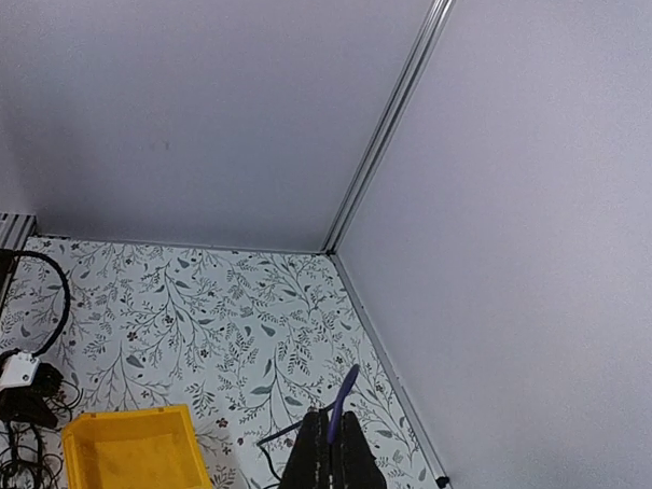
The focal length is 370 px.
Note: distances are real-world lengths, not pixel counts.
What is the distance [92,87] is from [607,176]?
811 millimetres

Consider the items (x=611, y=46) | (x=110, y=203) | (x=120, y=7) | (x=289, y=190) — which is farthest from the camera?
(x=289, y=190)

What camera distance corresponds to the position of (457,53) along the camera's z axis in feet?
1.941

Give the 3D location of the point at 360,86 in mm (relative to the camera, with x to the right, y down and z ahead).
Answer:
(70, -321, 700)

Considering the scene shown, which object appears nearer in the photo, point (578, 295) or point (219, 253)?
point (578, 295)

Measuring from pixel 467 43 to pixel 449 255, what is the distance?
0.391m

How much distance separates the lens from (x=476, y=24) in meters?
0.545

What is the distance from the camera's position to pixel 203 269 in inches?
28.39

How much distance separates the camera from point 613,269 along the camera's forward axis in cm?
34.9

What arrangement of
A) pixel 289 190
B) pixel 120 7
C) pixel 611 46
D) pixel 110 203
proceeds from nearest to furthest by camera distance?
pixel 611 46 < pixel 120 7 < pixel 110 203 < pixel 289 190

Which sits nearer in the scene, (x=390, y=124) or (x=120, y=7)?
(x=120, y=7)

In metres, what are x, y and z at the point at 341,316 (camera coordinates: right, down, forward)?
(0.032, 0.150, 0.762)

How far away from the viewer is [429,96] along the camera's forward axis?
661 millimetres

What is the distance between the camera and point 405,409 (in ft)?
2.051

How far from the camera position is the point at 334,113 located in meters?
0.724

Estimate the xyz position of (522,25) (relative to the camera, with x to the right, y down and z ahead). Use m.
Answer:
(0.317, -0.351, 0.460)

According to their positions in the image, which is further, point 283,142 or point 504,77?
point 283,142

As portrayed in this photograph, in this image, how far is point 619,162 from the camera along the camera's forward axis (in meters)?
0.343

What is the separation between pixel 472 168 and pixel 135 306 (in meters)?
0.628

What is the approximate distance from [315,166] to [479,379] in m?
0.544

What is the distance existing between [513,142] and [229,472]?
2.076 ft

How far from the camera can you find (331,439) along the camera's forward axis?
0.080m

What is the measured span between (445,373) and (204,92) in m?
0.660
